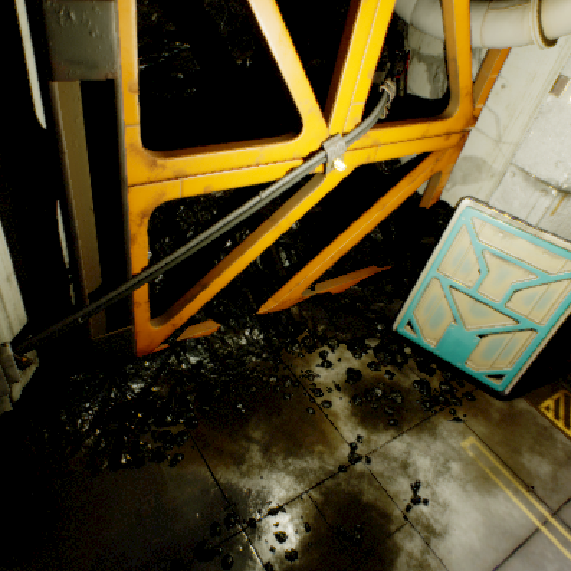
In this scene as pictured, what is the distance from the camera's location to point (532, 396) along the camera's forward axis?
6194mm

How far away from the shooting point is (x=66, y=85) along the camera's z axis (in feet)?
10.3

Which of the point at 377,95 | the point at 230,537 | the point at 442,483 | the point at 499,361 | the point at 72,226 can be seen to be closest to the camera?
the point at 72,226

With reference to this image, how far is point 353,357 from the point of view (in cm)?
614

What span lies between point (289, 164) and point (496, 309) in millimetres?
3123

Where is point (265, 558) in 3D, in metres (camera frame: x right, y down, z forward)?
(-0.19, 2.48, 4.09)

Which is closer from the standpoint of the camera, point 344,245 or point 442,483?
point 442,483

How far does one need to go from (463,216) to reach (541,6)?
210 centimetres

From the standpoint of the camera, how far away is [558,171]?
514 cm

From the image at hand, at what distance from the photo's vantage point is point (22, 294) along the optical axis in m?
4.16

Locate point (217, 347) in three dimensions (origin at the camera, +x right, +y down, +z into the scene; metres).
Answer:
(-0.87, 0.79, 5.75)

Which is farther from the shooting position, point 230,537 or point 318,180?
point 318,180

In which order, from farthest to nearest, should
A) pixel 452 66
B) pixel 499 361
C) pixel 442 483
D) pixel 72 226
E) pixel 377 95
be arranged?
pixel 377 95, pixel 499 361, pixel 452 66, pixel 442 483, pixel 72 226

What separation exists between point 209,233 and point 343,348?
266 centimetres

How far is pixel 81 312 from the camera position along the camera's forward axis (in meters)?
4.20

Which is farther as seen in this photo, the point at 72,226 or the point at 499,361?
the point at 499,361

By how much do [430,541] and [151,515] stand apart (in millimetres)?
2711

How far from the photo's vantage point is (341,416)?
17.7 ft

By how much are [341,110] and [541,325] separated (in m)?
3.34

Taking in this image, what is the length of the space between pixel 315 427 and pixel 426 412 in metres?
1.46

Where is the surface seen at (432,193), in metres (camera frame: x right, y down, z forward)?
(2.08, -1.31, 6.76)

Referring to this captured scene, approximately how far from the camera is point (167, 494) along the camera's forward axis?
4.34m

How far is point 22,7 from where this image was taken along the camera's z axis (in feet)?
10.9
